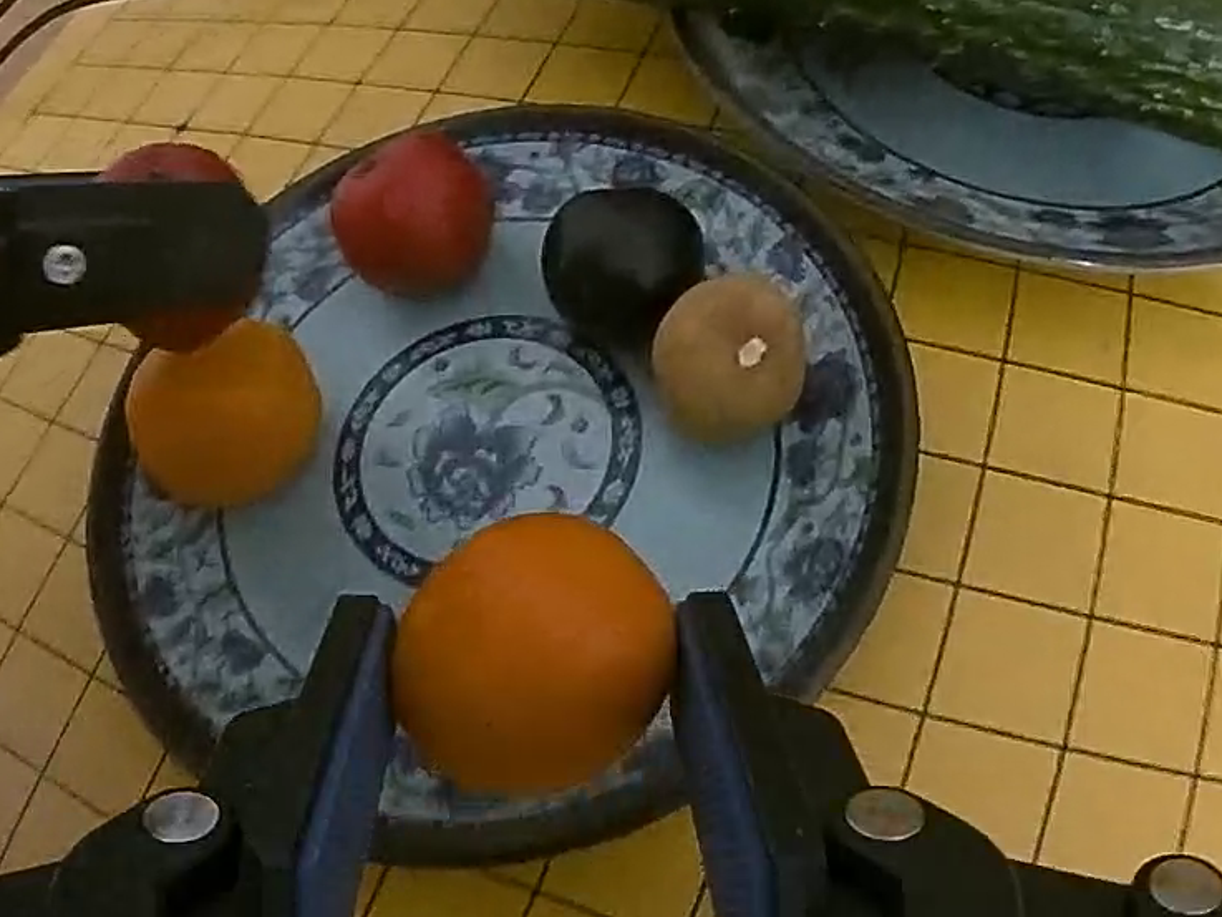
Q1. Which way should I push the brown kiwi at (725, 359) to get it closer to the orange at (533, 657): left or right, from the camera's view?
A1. left

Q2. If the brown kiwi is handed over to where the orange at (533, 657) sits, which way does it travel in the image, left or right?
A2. left

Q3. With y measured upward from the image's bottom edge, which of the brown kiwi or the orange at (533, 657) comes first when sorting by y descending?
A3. the brown kiwi

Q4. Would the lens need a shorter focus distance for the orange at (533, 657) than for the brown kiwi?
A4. yes

